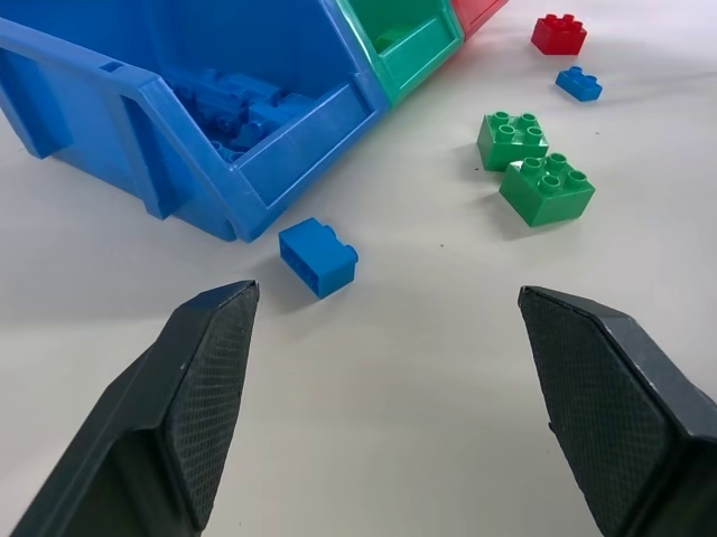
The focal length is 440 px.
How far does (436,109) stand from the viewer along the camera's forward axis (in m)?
0.301

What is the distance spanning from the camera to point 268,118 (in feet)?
0.729

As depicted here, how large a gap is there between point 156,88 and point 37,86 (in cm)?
9.1

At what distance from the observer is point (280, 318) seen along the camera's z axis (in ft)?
0.603

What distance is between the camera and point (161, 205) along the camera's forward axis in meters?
0.194

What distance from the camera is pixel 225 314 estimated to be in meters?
0.081

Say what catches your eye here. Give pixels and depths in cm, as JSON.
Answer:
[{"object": "blue block", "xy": [318, 256], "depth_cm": 18.4}]

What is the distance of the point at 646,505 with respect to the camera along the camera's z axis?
62mm

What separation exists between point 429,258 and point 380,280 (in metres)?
0.028

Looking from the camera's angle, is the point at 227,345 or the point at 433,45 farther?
the point at 433,45

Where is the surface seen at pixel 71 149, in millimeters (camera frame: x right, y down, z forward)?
(-148, -63, 225)

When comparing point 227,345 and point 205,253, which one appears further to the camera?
point 205,253

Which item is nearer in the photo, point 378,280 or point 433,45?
point 378,280

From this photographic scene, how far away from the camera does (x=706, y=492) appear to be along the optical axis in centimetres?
5.6

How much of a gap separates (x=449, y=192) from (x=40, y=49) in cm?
19.4

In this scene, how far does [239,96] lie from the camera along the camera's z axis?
0.250 metres

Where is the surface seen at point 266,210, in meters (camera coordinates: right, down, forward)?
(-0.037, -0.024, 0.180)

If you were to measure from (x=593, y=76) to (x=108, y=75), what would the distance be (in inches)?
12.42
